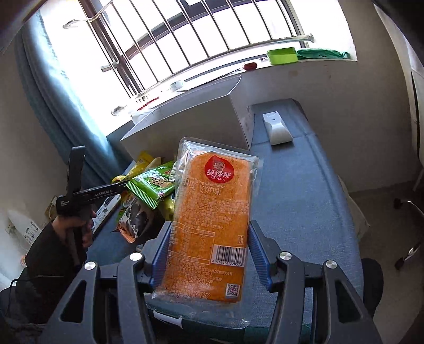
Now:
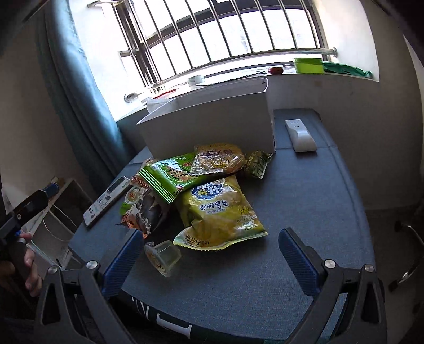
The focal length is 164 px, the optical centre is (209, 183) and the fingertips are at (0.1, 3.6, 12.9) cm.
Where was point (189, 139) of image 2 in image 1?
[171, 146]
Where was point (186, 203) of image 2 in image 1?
[167, 208]
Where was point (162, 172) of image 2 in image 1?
[146, 182]
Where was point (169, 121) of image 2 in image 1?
[151, 133]
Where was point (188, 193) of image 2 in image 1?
[169, 198]
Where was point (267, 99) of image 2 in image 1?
[234, 100]
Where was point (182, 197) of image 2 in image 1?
[164, 202]
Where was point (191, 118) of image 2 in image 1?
[171, 126]
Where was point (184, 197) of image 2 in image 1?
[166, 202]
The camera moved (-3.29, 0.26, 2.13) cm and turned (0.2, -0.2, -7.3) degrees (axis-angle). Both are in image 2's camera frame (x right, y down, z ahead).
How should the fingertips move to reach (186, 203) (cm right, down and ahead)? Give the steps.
Match in image 1: (167, 208)
Lens distortion: too large to triangulate
Estimated depth ≈ 19.4 cm
Right of the camera = (x − centre x) × depth ÷ focal length = (186 − 209) × 19.4 ÷ 164 = -2.7 cm
Down from the camera = (y − centre y) × depth ÷ focal length = (203 − 183) × 19.4 ÷ 164 = 2.4 cm
From the fingertips = (right, down, depth) − fingertips = (-2.7, 2.4, 19.4) − (0.1, 3.6, 12.9) = (-2.8, -1.2, 6.5) cm
If I closed now, would that point be between the fingertips? no
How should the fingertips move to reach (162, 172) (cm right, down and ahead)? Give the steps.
Match in image 1: (146, 182)
Lens distortion: too large to triangulate
Estimated depth ≈ 21.9 cm
Right of the camera = (x − centre x) × depth ÷ focal length = (162 − 209) × 21.9 ÷ 164 = -6.3 cm
Down from the camera = (y − centre y) × depth ÷ focal length = (172 − 183) × 21.9 ÷ 164 = -1.5 cm
From the fingertips = (right, down, depth) − fingertips = (-6.3, -1.5, 21.9) − (0.1, 3.6, 12.9) = (-6.4, -5.1, 9.0) cm
If I closed now, would that point be between the fingertips? no
